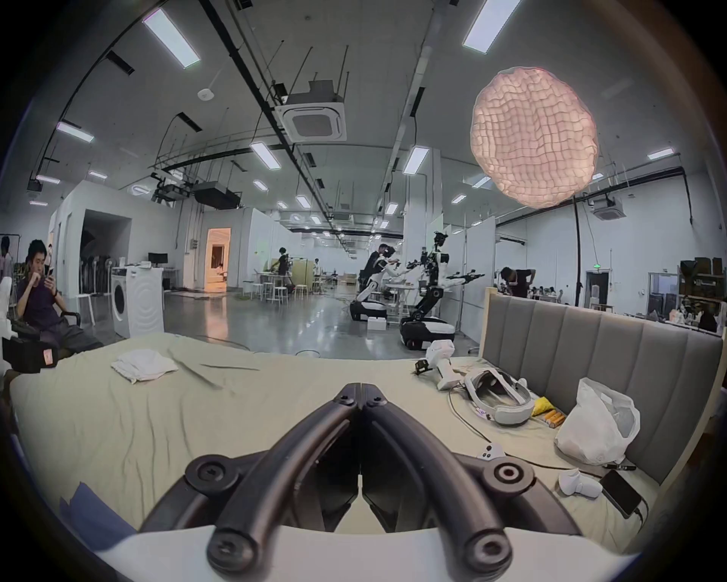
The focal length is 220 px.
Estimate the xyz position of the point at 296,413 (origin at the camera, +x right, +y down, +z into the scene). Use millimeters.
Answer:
(-191, 347, 530)

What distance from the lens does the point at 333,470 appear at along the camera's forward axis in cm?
6.3

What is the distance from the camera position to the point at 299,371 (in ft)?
2.651

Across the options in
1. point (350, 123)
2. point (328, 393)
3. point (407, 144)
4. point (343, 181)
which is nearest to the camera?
point (328, 393)

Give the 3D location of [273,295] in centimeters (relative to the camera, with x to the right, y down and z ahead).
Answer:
(-236.1, 11.5, 534.4)

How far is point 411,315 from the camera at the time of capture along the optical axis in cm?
276.6

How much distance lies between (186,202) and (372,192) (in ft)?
22.123

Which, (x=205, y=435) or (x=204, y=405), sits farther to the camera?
(x=204, y=405)

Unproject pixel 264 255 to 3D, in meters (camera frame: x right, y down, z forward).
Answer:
(-3.450, -1.234, 6.942)

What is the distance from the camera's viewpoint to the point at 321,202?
7.427 meters

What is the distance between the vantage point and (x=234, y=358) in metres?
0.831

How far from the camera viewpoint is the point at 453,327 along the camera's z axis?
2613mm

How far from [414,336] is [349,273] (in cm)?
485.6

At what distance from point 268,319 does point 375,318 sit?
189.4 centimetres

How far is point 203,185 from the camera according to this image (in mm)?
4746

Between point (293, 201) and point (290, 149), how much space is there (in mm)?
3401

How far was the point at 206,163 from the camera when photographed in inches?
193.97

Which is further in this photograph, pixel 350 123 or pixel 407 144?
pixel 407 144

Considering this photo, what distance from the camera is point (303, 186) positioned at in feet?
22.366

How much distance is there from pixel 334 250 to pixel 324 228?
3.128 feet

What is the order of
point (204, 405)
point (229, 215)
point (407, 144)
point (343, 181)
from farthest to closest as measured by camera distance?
point (343, 181)
point (229, 215)
point (407, 144)
point (204, 405)

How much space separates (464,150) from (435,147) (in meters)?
0.875

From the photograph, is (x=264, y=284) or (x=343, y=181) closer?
(x=264, y=284)
